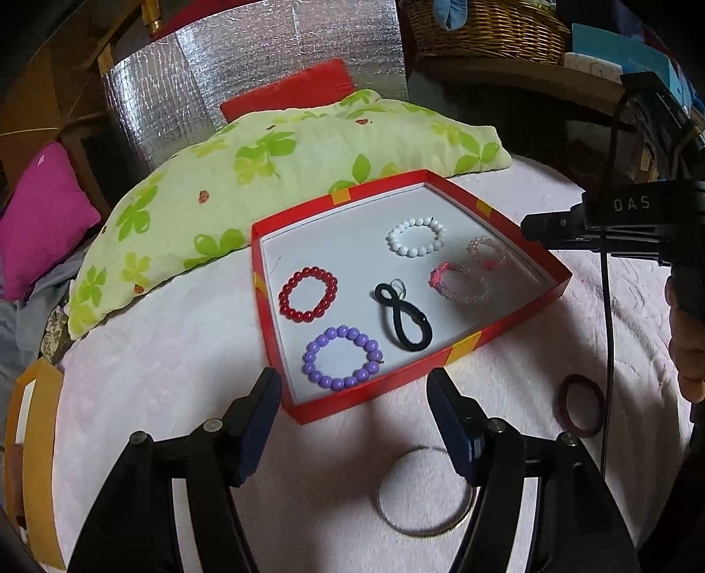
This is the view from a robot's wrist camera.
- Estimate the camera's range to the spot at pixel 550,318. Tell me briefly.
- It's roughly 19.6 cm from the lens.
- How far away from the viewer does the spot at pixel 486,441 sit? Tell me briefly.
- Looks like 6.9 cm.
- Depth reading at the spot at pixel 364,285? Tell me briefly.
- Approximately 25.2 cm.
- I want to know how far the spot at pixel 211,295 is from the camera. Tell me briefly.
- 29.5 cm, roughly.
